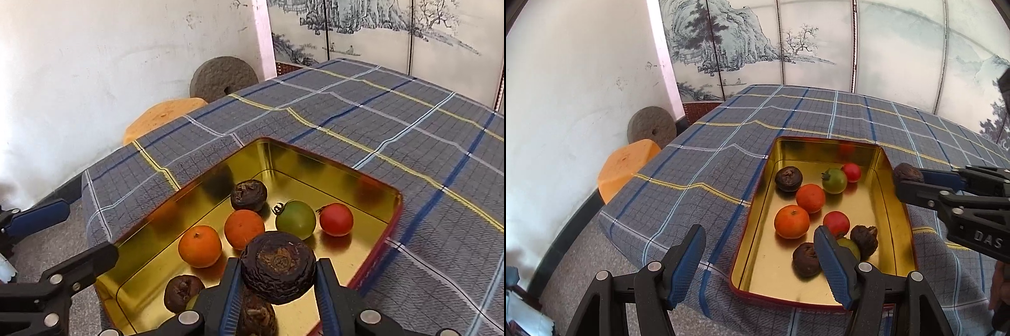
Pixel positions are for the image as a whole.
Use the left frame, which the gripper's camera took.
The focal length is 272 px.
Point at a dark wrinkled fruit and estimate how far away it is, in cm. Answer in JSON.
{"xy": [279, 272], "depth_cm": 11.0}
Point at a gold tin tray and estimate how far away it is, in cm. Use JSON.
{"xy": [140, 294], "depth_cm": 22.4}
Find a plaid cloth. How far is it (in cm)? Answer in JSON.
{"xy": [500, 250], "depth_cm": 20.5}
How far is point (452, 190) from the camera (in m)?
0.274
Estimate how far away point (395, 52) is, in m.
1.010
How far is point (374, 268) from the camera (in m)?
0.218
